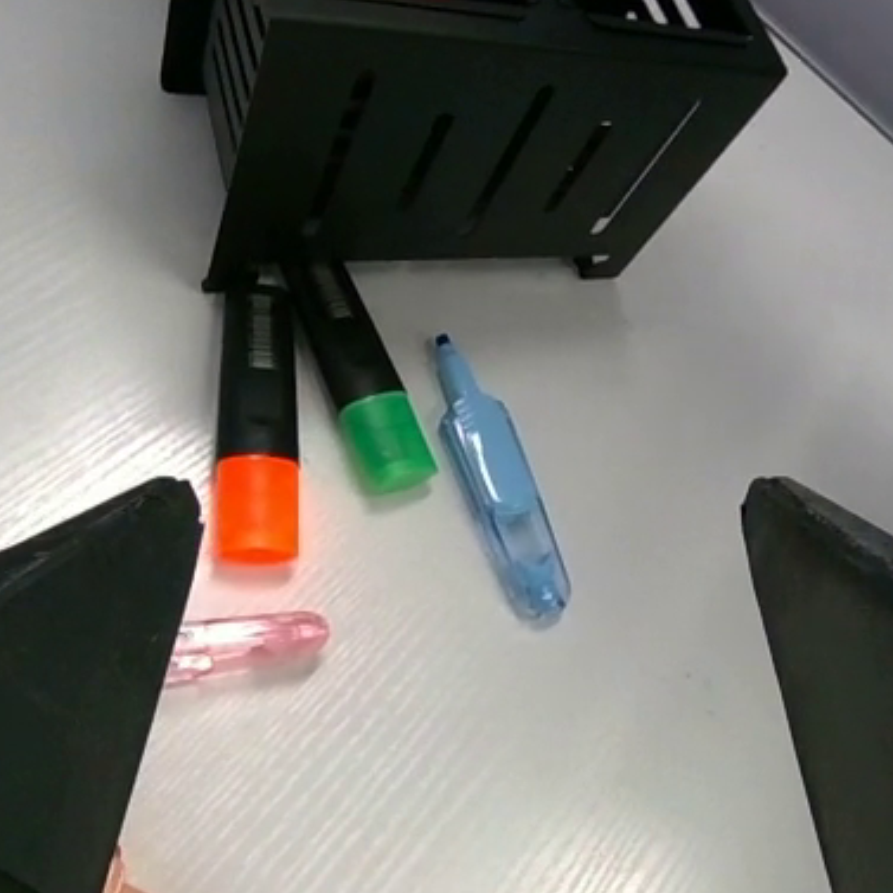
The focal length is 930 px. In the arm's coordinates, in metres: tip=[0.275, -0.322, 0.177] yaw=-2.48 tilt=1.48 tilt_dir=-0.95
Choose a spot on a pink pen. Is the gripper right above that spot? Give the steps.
Pink pen: pixel (252, 640)
Spot straight below the gripper: (275, 734)
Offset right in the picture ≈ -0.013 m
Offset up in the picture ≈ 0.026 m
Picture right, in the arm's axes = (cos(yaw), sin(yaw)) = (cos(-2.48), sin(-2.48)) = (-0.789, -0.614)
Picture up, in the arm's axes = (-sin(yaw), cos(yaw)) = (0.614, -0.789)
Move = offset right × picture right + offset up × picture up = -0.013 × (-0.789, -0.614) + 0.026 × (0.614, -0.789) = (0.026, -0.013) m
Goal = tip + move = (0.275, -0.322) + (0.026, -0.013) = (0.301, -0.335) m
Length of the move = √(0.026² + (-0.013)²) = 0.029 m
Lined up (within 0.02 m)? 0.029 ≥ 0.02, so no
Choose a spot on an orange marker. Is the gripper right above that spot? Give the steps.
Orange marker: pixel (252, 477)
Spot straight below the gripper: (275, 734)
Offset right in the picture ≈ -0.021 m
Offset up in the picture ≈ 0.074 m
Picture right, in the arm's axes = (cos(yaw), sin(yaw)) = (cos(-2.48), sin(-2.48)) = (-0.789, -0.614)
Picture up, in the arm's axes = (-sin(yaw), cos(yaw)) = (0.614, -0.789)
Move = offset right × picture right + offset up × picture up = -0.021 × (-0.789, -0.614) + 0.074 × (0.614, -0.789) = (0.062, -0.045) m
Goal = tip + move = (0.275, -0.322) + (0.062, -0.045) = (0.337, -0.367) m
Length of the move = √(0.062² + (-0.045)²) = 0.077 m
Lined up (within 0.02 m)? 0.077 ≥ 0.02, so no
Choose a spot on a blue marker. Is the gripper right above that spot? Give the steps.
Blue marker: pixel (479, 434)
Spot straight below the gripper: (275, 734)
Offset right in the picture ≈ 0.059 m
Offset up in the picture ≈ 0.112 m
Picture right, in the arm's axes = (cos(yaw), sin(yaw)) = (cos(-2.48), sin(-2.48)) = (-0.789, -0.614)
Picture up, in the arm's axes = (-sin(yaw), cos(yaw)) = (0.614, -0.789)
Move = offset right × picture right + offset up × picture up = 0.059 × (-0.789, -0.614) + 0.112 × (0.614, -0.789) = (0.022, -0.125) m
Goal = tip + move = (0.275, -0.322) + (0.022, -0.125) = (0.297, -0.447) m
Length of the move = √(0.022² + (-0.125)²) = 0.127 m
Lined up (within 0.02 m)? 0.127 ≥ 0.02, so no
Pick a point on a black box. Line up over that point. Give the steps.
Black box: pixel (531, 114)
Spot straight below the gripper: (275, 734)
Offset right in the picture ≈ 0.041 m
Offset up in the picture ≈ 0.178 m
Picture right, in the arm's axes = (cos(yaw), sin(yaw)) = (cos(-2.48), sin(-2.48)) = (-0.789, -0.614)
Picture up, in the arm's axes = (-sin(yaw), cos(yaw)) = (0.614, -0.789)
Move = offset right × picture right + offset up × picture up = 0.041 × (-0.789, -0.614) + 0.178 × (0.614, -0.789) = (0.077, -0.166) m
Goal = tip + move = (0.275, -0.322) + (0.077, -0.166) = (0.352, -0.488) m
Length of the move = √(0.077² + (-0.166)²) = 0.183 m
Lined up to begin with (within 0.02 m)? 0.183 ≥ 0.02, so no
